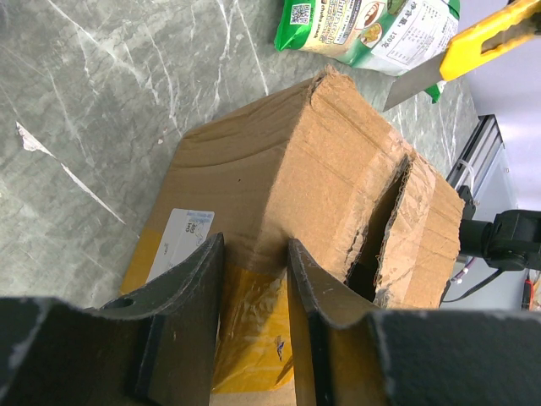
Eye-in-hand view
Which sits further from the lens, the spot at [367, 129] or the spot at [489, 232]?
spot at [489, 232]

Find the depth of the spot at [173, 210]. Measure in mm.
221

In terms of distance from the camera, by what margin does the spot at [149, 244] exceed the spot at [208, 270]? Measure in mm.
133

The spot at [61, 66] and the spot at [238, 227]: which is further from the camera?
spot at [61, 66]

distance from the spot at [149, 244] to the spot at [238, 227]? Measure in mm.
117

